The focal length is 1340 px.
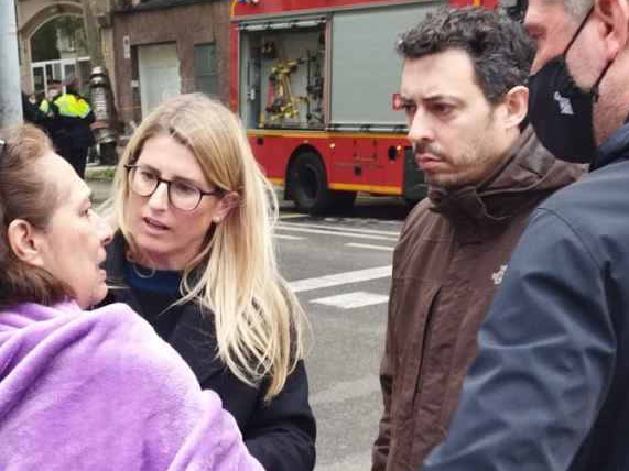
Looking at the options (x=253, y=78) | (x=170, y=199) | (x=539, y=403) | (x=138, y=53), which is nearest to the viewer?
(x=539, y=403)

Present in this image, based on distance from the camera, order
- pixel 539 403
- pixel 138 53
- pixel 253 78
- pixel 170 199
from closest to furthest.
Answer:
pixel 539 403
pixel 170 199
pixel 253 78
pixel 138 53

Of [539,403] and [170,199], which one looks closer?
[539,403]

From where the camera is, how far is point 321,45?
17.3 m

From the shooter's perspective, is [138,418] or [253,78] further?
[253,78]

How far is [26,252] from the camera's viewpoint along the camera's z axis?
5.63 ft

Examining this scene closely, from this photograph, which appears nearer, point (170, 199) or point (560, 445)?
point (560, 445)

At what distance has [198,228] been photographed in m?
2.54

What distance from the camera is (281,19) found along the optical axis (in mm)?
17821

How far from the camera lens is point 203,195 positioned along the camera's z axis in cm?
254

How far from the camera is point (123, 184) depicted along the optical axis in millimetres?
2661

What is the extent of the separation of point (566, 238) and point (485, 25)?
122cm

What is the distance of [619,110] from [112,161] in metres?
25.6

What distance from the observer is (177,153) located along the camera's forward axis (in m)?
2.53

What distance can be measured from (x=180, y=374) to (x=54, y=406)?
0.17 meters

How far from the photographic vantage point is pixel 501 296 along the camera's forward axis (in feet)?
4.89

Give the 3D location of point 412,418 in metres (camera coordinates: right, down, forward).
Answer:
(0.18, 0.33, 2.41)

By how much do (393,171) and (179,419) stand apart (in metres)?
14.5

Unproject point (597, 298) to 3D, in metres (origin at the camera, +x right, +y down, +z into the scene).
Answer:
(0.30, 0.07, 1.43)

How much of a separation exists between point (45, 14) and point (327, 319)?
29.1m

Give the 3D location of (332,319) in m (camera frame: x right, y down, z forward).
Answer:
(0.13, 0.63, 9.96)

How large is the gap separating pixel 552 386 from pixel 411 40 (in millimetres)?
1393

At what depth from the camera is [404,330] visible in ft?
8.34
